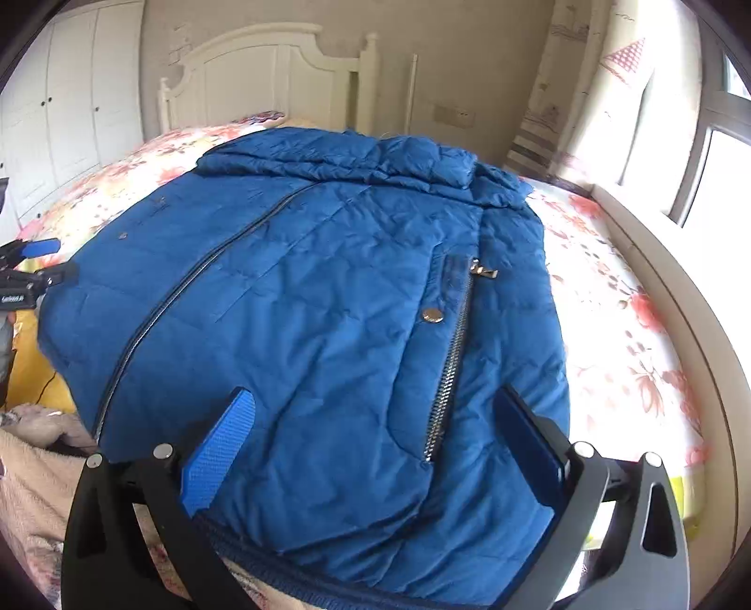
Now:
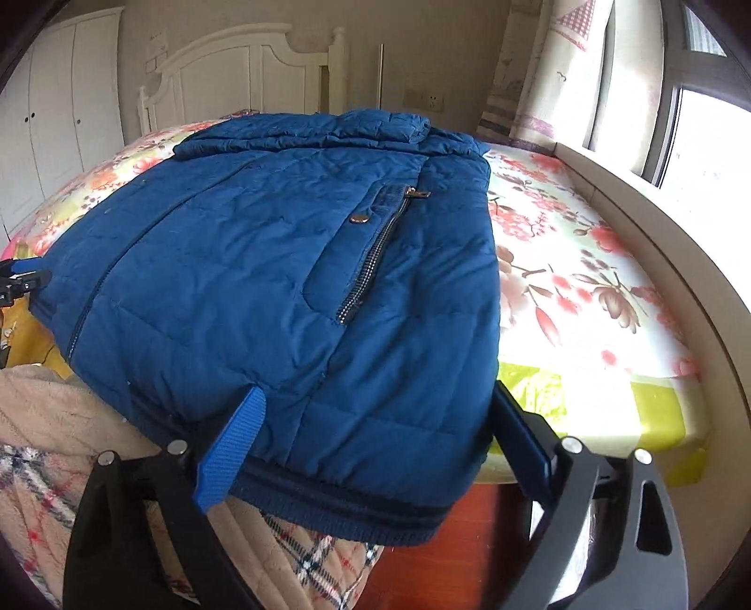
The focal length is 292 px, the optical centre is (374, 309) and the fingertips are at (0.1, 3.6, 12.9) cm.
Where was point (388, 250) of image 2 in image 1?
[464, 360]
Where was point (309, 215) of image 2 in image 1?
[378, 311]
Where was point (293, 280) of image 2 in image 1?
[376, 413]
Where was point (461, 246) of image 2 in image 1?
[538, 368]
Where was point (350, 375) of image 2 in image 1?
[444, 523]
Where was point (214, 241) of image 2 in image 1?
[269, 341]
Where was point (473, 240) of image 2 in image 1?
[548, 362]
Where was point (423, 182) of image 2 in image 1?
[486, 253]
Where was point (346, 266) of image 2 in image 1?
[427, 390]
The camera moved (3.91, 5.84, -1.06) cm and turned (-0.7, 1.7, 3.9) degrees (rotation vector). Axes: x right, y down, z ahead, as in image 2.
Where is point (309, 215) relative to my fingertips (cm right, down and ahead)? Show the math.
In image 1: (378, 311)
Lens distortion: small
Corrected for the turn = (378, 311) rotated by (0.7, -1.7, -3.9) degrees = (369, 307)
Parallax in y = 307 - 215 = 92 px
Pixels from centre = 307 - 309 = -2 px
Depth = (focal length * move down - pixels from centre * move ahead) / parallax = (292 * 5.84 - (-2) * (-1.06)) / 92 = (1705.28 - 2.12) / 92 = 1703.16 / 92 = 18.5 cm
Right of the camera ~ -4.4 cm
Down from the camera ~ -6.3 cm
From the fingertips = (right, down, depth) - fingertips = (-4.4, -6.3, 18.5) - (0.1, 3.6, 12.9) = (-4.5, -9.9, 5.6) cm
Would the fingertips close on that exact spot? no
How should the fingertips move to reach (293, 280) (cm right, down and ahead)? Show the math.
In image 1: (376, 413)
Lens distortion: small
Corrected for the turn = (376, 413) rotated by (0.7, -1.7, -3.9) degrees = (374, 409)
Parallax in y = 409 - 280 = 129 px
Pixels from centre = 409 - 309 = 100 px
Depth = (focal length * move down - pixels from centre * move ahead) / parallax = (292 * 5.84 - 100 * (-1.06)) / 129 = (1705.28 - (-106)) / 129 = 1811.28 / 129 = 14.0 cm
Right of the camera = (x - centre x) * depth / focal length = (293 - 374) * 14.0 / 292 = -3.9 cm
Down from the camera = (y - centre y) * depth / focal length = (280 - 309) * 14.0 / 292 = -1.4 cm
From the fingertips = (right, down, depth) - fingertips = (-3.9, -1.4, 14.0) - (0.1, 3.6, 12.9) = (-4.0, -5.0, 1.1) cm
Would the fingertips close on that exact spot? no
